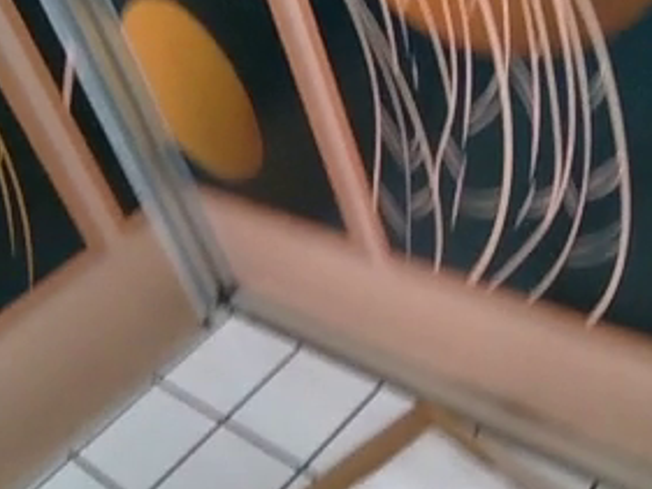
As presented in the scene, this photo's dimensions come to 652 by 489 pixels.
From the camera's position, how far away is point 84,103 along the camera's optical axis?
824mm

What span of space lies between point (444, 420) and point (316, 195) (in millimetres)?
204

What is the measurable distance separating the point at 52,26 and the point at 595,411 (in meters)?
0.54

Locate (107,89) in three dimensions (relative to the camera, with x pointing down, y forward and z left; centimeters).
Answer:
(-14.0, 82.2, 19.6)

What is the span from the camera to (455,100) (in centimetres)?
55.2

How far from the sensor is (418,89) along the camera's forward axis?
1.868 ft

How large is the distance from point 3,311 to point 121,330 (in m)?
0.13

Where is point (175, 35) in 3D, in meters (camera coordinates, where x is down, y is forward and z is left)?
(-0.169, 0.738, 0.122)

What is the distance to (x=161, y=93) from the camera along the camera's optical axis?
81.5 cm

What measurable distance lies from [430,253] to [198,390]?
0.28 meters

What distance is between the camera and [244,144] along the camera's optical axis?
76.9cm

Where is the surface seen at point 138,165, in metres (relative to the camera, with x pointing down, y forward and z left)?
(-0.075, 0.865, 0.177)

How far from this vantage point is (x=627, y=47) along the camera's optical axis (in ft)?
1.45

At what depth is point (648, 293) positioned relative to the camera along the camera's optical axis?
0.54 meters

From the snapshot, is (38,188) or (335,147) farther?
(38,188)

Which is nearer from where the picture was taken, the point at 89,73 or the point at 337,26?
the point at 337,26

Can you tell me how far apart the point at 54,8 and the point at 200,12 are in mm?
163

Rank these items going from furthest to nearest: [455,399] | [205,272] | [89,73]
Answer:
[205,272]
[89,73]
[455,399]

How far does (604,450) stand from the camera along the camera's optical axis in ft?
2.13

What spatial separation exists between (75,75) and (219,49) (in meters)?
0.18

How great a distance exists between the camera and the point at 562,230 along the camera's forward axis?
555 millimetres

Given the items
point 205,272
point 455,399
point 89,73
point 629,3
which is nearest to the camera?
point 629,3
